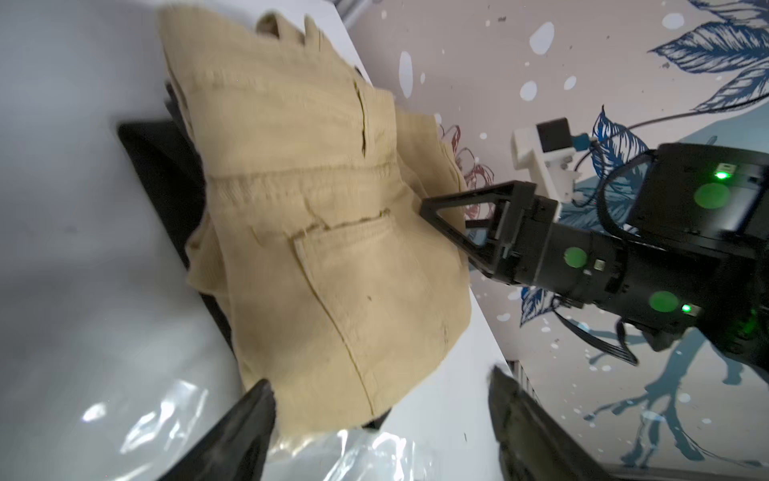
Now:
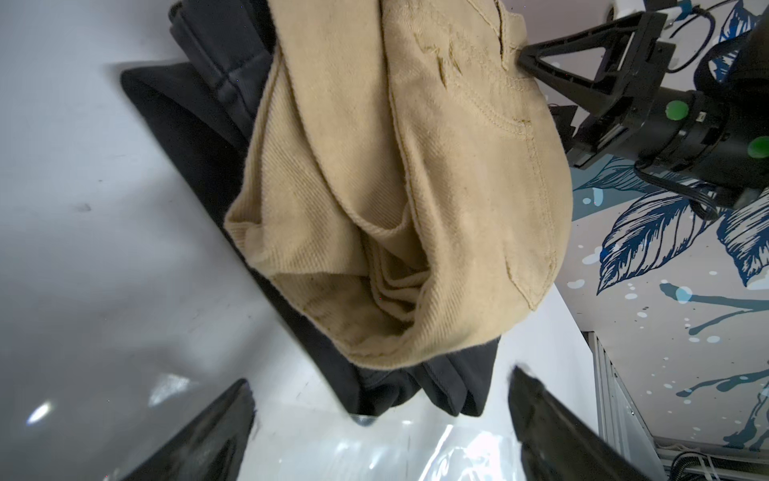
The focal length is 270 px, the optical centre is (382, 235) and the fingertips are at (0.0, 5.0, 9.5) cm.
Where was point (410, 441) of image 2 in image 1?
[323, 440]
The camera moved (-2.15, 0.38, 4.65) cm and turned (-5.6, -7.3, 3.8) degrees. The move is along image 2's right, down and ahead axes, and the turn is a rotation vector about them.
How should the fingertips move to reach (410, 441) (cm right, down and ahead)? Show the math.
Match in image 1: (323, 440)
Lens distortion: small
With the camera's turn undone = (323, 440) rotated by (5.6, 7.3, -3.8) degrees = (373, 400)
Shift in y = 400 - 441 = -41 px
Pixels from centre = 400 - 235 = 165 px
Depth = (focal length · move down - pixels from centre · move ahead) / shift = (270 · 0.38 - 165 · 4.65) / (-41) = (102.6 - 767.25) / (-41) = -664.65 / (-41) = 16.2 cm
Right of the camera ≈ 1.7 cm
Down from the camera ≈ 11.6 cm
From the fingertips = (right, down, depth) - fingertips = (1.7, 11.6, 16.2) - (0.0, 5.0, 9.5) = (1.7, 6.6, 6.7) cm
Would the fingertips close on that exact spot? no
